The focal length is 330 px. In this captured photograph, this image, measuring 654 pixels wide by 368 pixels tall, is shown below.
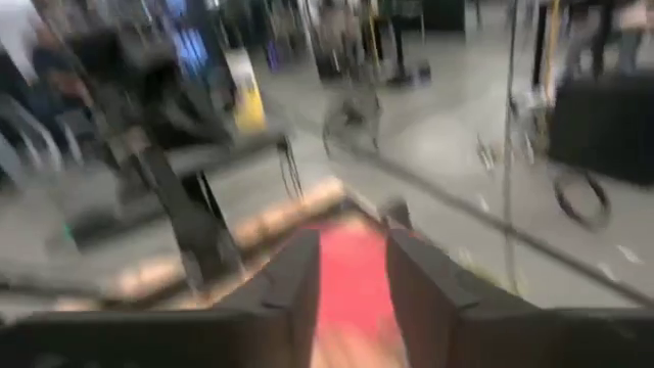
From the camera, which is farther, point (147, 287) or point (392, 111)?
point (392, 111)

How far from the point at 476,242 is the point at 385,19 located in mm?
3769

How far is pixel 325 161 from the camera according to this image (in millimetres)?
3086

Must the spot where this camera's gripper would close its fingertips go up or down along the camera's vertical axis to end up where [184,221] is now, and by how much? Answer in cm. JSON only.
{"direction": "down", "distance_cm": 5.1}

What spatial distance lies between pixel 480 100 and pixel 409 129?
90.5cm

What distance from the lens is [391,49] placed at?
4.70 m

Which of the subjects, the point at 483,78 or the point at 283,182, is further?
the point at 483,78

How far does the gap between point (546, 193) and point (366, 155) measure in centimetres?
142.8

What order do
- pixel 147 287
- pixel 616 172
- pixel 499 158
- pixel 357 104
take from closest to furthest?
pixel 147 287, pixel 616 172, pixel 499 158, pixel 357 104

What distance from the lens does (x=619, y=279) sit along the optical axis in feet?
4.78

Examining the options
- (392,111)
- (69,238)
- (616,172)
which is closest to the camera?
(69,238)

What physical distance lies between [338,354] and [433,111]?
335.3cm

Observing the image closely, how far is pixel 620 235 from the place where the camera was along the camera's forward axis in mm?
1649

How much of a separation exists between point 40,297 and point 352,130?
8.808 ft

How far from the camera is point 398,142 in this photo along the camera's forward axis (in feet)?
10.14

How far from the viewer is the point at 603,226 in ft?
5.65

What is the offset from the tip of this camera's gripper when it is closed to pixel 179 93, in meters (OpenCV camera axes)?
(-0.183, -0.130, 0.284)

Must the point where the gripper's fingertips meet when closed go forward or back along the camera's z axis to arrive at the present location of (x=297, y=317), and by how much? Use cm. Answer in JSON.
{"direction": "back", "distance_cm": 4.7}

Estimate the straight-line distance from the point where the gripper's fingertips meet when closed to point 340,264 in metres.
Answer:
0.61

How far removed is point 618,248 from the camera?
1.59m

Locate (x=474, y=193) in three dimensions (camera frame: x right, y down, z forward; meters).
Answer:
(0.999, 0.047, 2.191)

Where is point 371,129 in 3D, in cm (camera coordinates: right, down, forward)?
(48.3, -58.6, 339.4)

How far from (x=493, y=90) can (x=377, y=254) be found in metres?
3.62

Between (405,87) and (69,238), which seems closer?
(69,238)

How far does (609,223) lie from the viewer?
173.2cm

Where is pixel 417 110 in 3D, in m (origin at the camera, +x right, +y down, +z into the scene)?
(1.023, -0.831, 3.631)

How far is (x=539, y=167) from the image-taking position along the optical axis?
228.4 cm
